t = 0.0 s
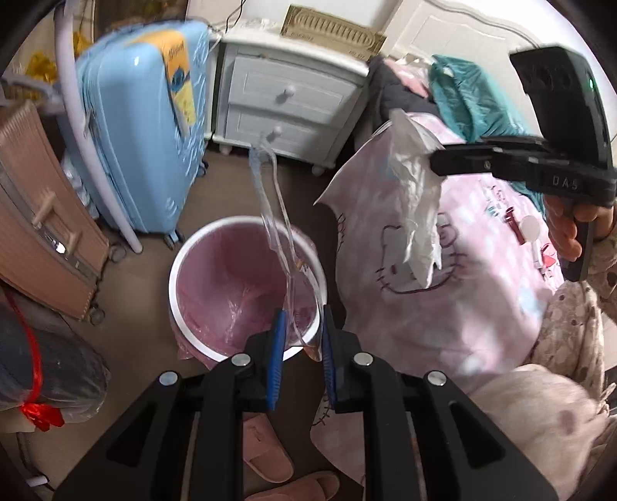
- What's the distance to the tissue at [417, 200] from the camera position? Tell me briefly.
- The camera is 13.9 cm from the tissue at [417, 200].
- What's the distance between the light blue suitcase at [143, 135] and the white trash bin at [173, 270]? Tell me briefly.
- Roughly 24.2 cm.
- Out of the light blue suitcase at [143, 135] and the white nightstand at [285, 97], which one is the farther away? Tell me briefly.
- The white nightstand is deeper.
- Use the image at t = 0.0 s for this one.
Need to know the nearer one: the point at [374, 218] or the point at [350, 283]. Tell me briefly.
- The closer one is the point at [374, 218].
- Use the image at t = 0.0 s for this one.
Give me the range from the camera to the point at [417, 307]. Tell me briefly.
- Maybe 30.1 cm.
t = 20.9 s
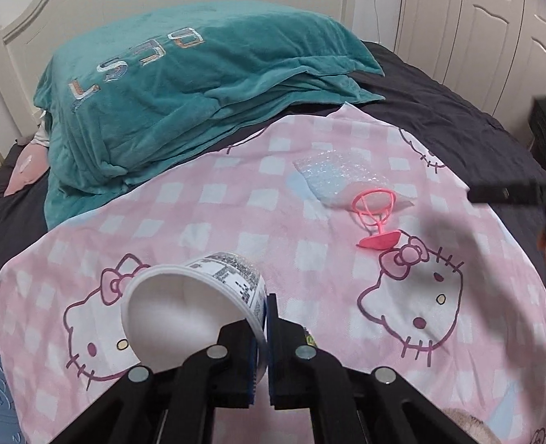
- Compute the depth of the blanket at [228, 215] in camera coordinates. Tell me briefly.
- The camera is 30.7 cm from the blanket at [228, 215].
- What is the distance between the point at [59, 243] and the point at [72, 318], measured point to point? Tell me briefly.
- It comes to 12.2 cm.
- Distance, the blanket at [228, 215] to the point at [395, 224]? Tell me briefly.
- Somewhere around 22.1 cm.
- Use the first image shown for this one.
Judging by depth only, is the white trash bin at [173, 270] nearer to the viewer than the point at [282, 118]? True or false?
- true
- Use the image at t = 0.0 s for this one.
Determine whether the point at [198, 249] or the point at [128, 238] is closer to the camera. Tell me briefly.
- It's the point at [198, 249].
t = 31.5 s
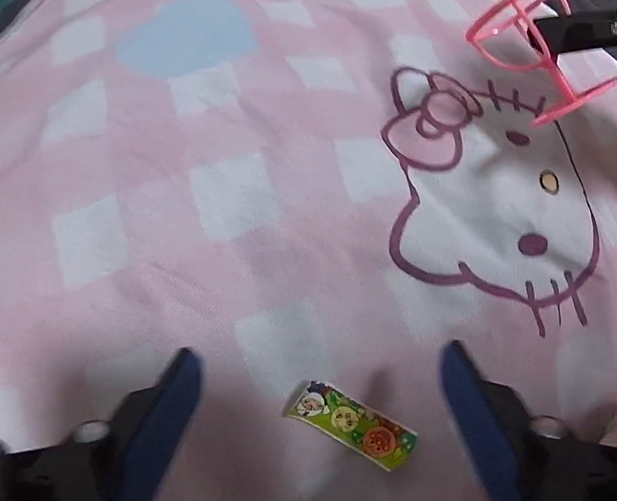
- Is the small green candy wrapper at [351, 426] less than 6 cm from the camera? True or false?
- false
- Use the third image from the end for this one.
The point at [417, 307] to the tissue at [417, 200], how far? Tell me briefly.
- They're about 21.1 cm apart.
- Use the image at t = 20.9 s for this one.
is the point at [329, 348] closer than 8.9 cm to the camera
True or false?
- false
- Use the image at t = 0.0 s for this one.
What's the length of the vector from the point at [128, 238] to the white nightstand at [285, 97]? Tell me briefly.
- It comes to 60.8 cm.
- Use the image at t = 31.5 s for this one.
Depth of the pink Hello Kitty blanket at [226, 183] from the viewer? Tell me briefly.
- Estimated at 17.0 cm.
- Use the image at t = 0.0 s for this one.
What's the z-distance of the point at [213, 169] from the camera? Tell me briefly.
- Approximately 78.8 cm.
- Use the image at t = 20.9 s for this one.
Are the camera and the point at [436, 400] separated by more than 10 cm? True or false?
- true
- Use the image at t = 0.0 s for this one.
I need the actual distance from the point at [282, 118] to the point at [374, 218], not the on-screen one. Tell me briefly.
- My estimate is 49.0 cm.
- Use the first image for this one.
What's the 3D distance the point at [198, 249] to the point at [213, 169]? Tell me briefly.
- roughly 52.7 cm
